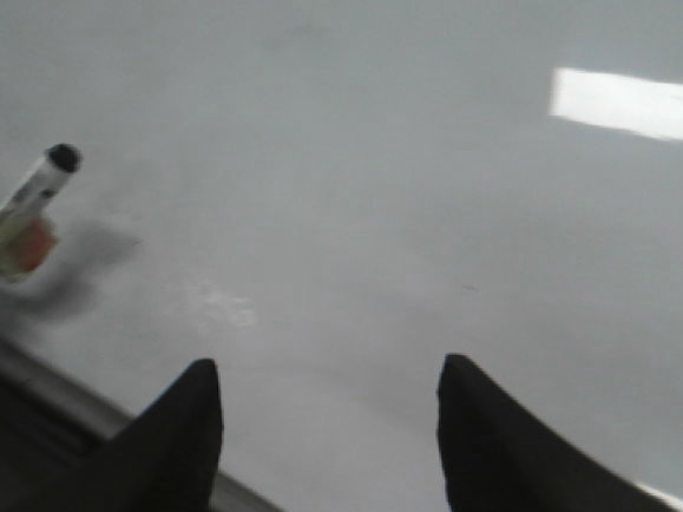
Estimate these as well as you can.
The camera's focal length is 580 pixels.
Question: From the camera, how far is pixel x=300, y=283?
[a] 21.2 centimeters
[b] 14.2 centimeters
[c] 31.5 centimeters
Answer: c

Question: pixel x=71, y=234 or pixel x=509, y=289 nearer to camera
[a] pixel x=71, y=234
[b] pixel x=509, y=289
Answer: b

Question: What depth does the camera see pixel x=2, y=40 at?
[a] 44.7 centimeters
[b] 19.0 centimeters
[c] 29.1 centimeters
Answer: a

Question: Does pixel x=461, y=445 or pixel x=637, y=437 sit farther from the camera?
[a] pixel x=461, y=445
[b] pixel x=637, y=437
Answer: b

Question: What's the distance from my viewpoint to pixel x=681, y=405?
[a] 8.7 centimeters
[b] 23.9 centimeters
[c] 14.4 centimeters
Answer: b

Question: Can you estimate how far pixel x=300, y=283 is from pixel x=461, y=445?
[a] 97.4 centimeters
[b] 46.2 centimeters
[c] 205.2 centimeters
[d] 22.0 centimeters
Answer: d

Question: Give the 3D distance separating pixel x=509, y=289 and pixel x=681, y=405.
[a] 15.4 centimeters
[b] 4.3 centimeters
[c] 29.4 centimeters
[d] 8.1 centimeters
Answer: d

